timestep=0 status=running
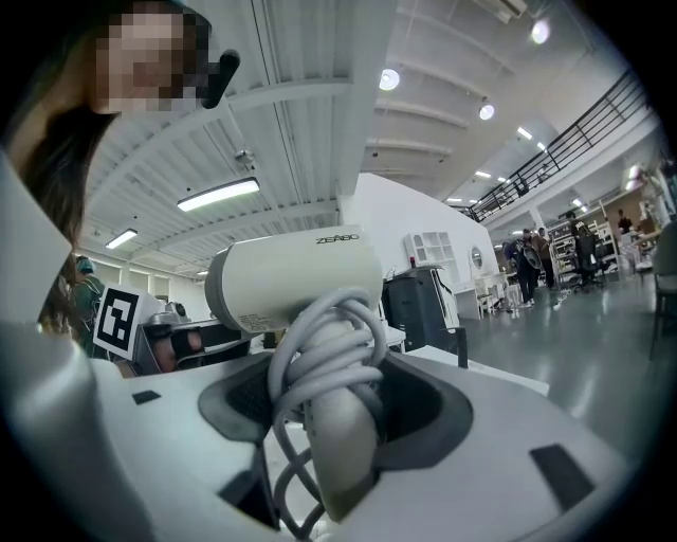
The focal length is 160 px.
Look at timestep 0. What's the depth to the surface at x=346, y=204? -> 7.1 feet
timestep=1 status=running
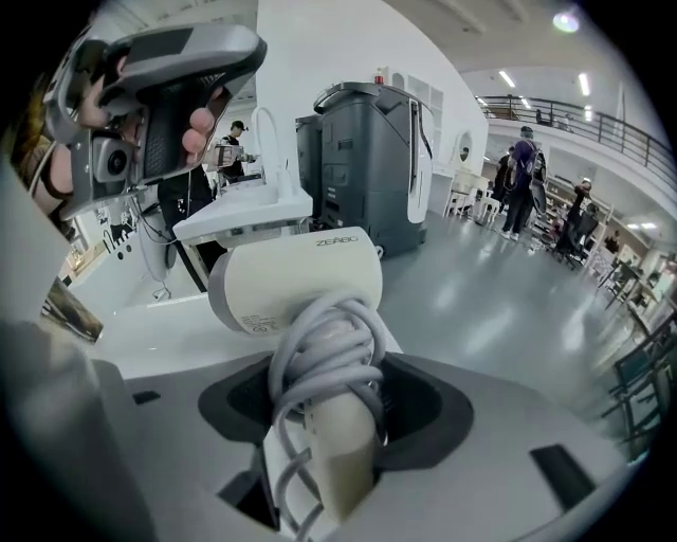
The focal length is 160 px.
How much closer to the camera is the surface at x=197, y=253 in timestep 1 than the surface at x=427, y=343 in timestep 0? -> 3.1 feet
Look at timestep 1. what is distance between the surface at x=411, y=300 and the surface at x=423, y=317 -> 0.4 feet
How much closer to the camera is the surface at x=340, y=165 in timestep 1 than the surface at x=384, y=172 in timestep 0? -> 16.1 feet
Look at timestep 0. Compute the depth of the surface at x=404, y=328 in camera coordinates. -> 5.5 feet
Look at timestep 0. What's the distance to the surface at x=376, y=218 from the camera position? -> 9.8 feet
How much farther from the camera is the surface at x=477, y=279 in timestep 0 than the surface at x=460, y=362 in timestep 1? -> 6.9 feet
